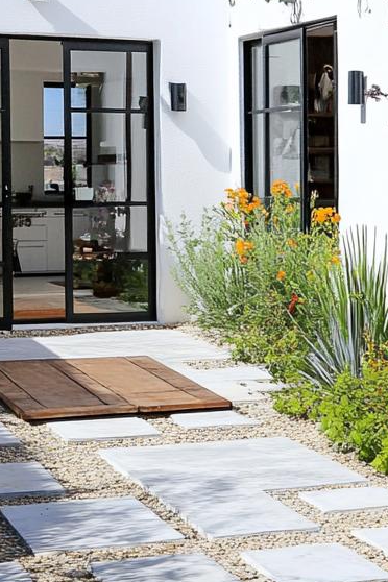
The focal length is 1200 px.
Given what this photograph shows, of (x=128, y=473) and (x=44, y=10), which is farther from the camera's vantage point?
(x=44, y=10)

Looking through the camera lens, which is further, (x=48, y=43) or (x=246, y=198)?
(x=48, y=43)

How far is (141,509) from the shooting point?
510 cm

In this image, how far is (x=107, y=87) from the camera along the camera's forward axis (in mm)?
10352

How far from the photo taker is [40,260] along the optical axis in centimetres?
1367

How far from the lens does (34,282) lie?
42.8ft

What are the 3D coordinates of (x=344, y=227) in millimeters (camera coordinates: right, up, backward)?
(1051, 443, -8390)

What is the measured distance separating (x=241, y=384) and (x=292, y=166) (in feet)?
7.64

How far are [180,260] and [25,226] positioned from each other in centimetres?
343

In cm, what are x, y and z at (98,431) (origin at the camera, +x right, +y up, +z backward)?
(-51, -75, -648)

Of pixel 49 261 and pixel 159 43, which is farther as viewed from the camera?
pixel 49 261

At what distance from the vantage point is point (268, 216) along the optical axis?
961cm

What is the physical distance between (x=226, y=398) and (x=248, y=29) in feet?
13.0

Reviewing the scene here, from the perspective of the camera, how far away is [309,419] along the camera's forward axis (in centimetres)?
687

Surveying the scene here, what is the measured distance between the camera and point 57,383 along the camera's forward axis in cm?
760

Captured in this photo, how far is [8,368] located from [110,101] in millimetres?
3150

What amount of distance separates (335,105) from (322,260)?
149 centimetres

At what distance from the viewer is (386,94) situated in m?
7.50

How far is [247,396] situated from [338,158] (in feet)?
6.58

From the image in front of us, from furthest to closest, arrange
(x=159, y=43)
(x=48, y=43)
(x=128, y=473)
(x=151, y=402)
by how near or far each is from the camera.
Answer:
1. (x=48, y=43)
2. (x=159, y=43)
3. (x=151, y=402)
4. (x=128, y=473)

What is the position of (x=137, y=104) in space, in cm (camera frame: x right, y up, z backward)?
(-50, 163, -1046)

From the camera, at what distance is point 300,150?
29.8 ft

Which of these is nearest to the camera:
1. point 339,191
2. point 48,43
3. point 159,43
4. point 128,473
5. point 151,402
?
point 128,473
